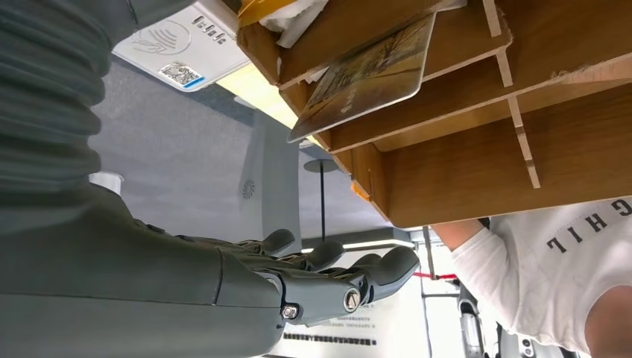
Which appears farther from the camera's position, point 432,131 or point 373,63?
point 432,131

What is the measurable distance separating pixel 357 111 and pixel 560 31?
0.335 ft

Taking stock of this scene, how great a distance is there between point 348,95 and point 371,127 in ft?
0.21

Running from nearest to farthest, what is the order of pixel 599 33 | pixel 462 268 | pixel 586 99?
pixel 599 33
pixel 586 99
pixel 462 268

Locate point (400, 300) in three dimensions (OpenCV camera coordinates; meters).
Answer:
(0.887, 1.218, 3.311)

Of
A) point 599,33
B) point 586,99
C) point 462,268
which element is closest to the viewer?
point 599,33

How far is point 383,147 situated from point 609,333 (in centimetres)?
56.4

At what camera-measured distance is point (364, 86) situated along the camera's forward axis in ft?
0.39

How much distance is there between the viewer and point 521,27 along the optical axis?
14.5cm

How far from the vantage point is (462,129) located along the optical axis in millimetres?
222

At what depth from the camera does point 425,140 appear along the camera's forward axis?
237mm

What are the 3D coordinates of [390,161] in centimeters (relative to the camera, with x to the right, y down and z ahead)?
(5.9, -1.7, 25.1)

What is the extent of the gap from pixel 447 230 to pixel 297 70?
1.980 ft

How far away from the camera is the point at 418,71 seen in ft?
0.33

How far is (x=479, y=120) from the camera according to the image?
21.3 centimetres

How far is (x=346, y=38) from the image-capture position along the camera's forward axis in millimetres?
147

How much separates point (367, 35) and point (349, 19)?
0.02m

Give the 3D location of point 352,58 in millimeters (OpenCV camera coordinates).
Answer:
(17, -57, 147)

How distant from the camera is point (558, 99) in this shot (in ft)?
0.62

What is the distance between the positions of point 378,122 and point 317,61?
1.99 inches

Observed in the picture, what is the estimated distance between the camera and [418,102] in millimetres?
170

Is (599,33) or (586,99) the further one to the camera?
(586,99)

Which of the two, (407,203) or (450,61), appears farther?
(407,203)
